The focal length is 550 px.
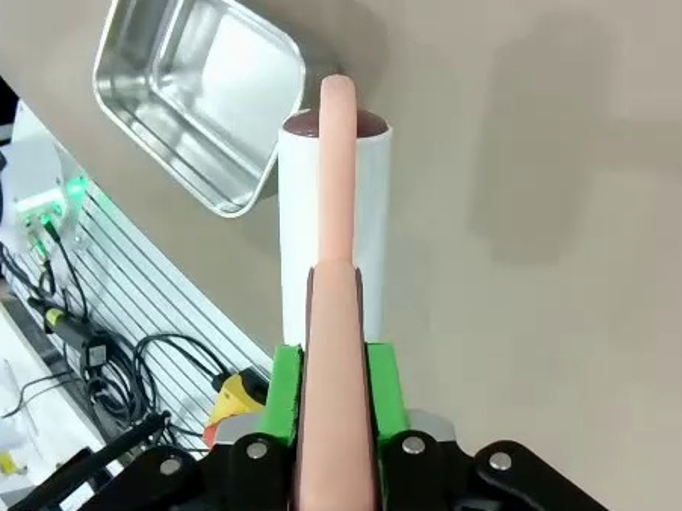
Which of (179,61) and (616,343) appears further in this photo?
(179,61)

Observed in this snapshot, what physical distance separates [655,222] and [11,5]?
691 mm

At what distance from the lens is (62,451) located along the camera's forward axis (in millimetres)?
1019

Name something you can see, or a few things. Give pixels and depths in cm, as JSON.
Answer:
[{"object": "table", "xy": [644, 254], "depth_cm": 27.8}, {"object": "roller", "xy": [334, 215], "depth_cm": 17.2}]

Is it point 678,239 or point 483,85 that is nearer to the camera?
point 678,239

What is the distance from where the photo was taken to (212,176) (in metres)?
0.38

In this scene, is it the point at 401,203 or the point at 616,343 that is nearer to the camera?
the point at 616,343

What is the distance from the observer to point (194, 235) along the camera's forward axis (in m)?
0.46

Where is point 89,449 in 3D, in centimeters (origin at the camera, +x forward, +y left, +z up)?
(92.8, 47.9, -37.2)

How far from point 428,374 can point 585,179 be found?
0.564 ft

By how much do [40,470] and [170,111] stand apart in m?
1.15

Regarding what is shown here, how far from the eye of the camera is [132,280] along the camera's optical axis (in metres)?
0.77

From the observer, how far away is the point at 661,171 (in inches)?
10.26

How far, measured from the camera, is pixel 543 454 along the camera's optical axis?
1.131 ft

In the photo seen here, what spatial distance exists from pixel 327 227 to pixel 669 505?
322mm

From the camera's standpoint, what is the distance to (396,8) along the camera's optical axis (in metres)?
0.31

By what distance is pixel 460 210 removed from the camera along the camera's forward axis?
329 mm

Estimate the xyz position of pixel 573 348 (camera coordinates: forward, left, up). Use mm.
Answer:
(315, -144, -58)
